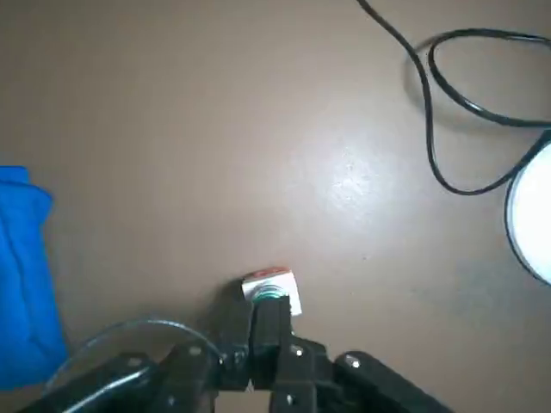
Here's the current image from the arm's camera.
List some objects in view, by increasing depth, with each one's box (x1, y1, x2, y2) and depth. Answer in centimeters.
1. blue cloth: [0, 167, 66, 390]; 25.7 cm
2. white round lamp: [505, 143, 551, 284]; 26.8 cm

